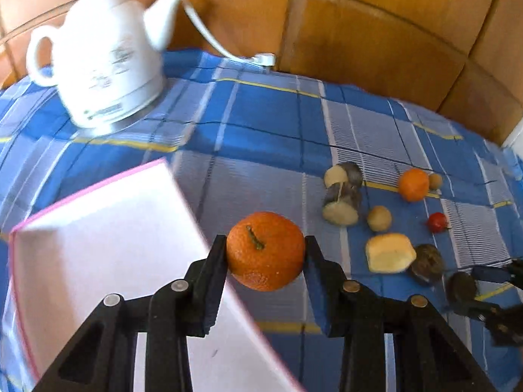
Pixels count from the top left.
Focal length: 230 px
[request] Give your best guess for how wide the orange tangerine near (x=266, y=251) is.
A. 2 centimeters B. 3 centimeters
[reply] B
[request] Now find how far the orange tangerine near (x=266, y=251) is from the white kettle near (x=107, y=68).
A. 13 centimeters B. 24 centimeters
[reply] B
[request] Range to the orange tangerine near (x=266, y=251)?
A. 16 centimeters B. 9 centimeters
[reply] B
